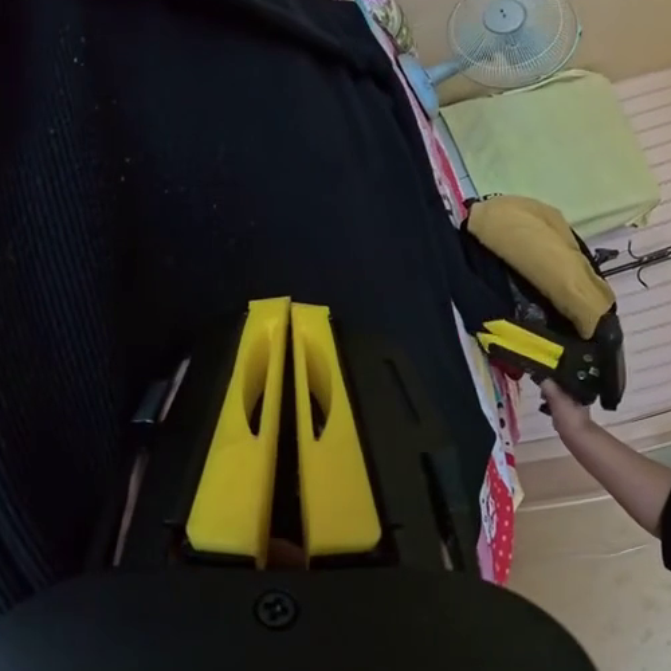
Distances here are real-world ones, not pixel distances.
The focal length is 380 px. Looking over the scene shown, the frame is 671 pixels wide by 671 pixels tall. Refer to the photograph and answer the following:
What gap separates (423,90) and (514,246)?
0.794 m

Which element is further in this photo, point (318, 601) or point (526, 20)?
point (526, 20)

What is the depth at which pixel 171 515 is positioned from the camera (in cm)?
6.2

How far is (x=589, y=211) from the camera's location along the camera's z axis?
6.177 ft

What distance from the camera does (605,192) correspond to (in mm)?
1843

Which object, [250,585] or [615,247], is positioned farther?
[615,247]

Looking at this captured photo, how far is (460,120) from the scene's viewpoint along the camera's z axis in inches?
80.14

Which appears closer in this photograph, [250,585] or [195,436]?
[250,585]

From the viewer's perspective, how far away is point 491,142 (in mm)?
2007

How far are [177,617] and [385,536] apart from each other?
0.039 metres

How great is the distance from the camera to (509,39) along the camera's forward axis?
0.974 meters

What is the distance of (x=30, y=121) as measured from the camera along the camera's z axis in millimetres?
75

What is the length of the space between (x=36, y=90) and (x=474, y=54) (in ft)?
4.829

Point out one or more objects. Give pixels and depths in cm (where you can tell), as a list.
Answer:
- black jacket (155, 128)
- green-covered stand (557, 148): 189.6 cm

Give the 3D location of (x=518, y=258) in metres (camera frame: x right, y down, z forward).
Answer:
(0.377, -0.152, 0.721)

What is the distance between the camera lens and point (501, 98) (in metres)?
1.944

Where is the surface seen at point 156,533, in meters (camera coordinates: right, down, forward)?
(-0.032, 0.037, 0.059)

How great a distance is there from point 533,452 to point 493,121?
2.185 metres
